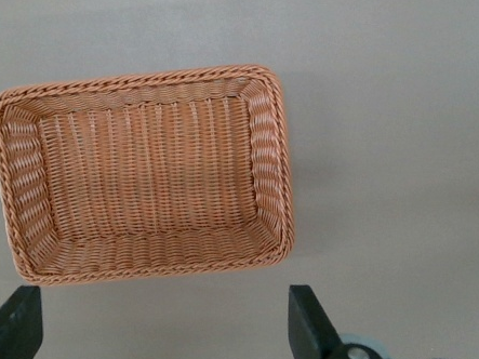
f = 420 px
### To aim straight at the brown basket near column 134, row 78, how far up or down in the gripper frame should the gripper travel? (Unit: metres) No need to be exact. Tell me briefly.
It's 0.10 meters up.

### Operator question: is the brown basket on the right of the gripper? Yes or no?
no

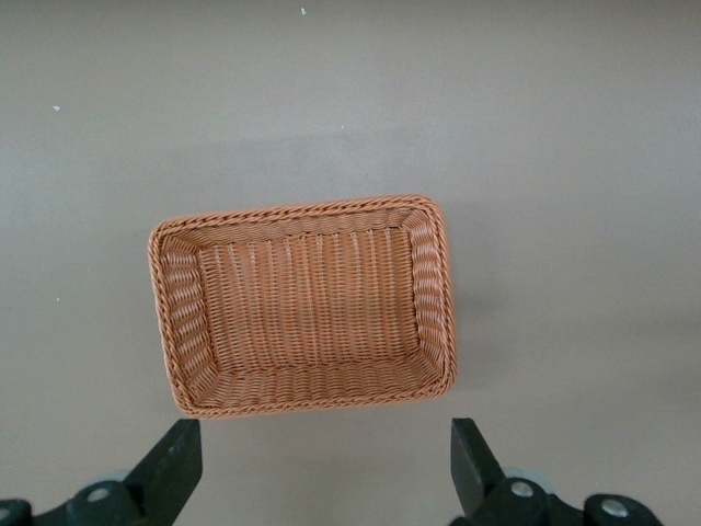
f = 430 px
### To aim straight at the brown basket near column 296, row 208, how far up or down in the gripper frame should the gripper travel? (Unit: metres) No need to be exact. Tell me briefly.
It's 0.10 meters up.

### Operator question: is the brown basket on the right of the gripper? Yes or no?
no

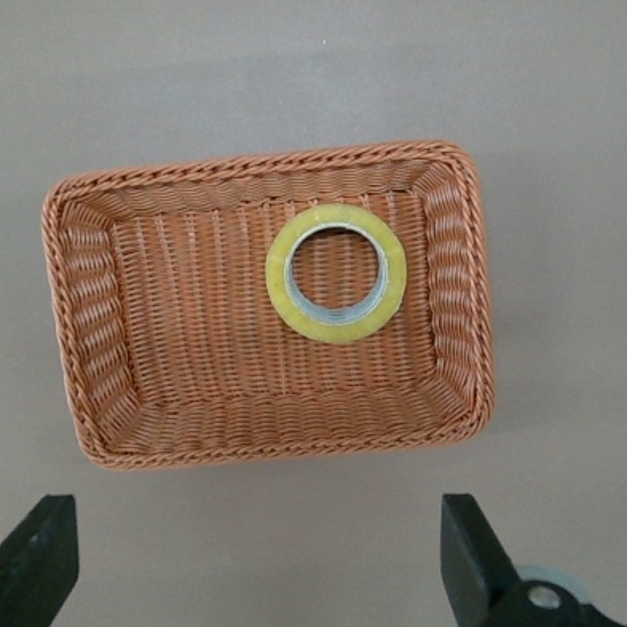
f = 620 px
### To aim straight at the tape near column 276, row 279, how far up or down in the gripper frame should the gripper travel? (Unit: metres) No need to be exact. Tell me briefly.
It's 0.03 meters up.

